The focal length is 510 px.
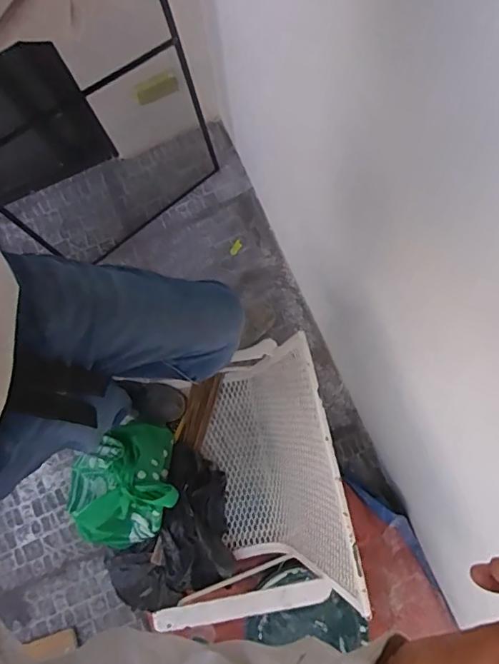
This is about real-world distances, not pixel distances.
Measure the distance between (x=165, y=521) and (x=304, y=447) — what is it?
1.396ft

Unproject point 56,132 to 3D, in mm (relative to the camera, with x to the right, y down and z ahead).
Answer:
(-557, -578, 1476)

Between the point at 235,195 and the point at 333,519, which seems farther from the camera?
the point at 235,195

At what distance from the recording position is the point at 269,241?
5.649 ft

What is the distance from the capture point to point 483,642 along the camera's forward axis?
0.650 feet

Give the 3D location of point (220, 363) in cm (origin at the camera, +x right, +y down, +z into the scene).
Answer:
(-4.4, 4.8, 78.2)

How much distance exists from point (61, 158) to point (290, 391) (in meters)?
1.081

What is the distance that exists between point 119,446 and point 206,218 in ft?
2.850

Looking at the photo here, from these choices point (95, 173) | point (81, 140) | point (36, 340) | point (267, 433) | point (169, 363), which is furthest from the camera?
point (95, 173)

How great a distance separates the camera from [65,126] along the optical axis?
1.475 m

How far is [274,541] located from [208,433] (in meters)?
0.323

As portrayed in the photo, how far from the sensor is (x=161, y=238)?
5.716ft

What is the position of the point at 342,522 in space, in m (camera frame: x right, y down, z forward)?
(0.172, 0.353, 0.943)

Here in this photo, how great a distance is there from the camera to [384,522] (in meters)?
1.436

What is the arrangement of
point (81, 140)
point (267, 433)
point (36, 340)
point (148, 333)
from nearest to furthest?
1. point (36, 340)
2. point (148, 333)
3. point (267, 433)
4. point (81, 140)

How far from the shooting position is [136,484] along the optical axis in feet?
3.588

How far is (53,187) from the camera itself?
5.869 feet

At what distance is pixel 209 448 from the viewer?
4.506ft

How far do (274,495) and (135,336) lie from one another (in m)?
0.768

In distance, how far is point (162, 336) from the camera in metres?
0.665

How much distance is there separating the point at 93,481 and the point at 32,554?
0.628m

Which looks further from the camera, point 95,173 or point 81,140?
point 95,173

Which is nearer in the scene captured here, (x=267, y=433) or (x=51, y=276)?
(x=51, y=276)
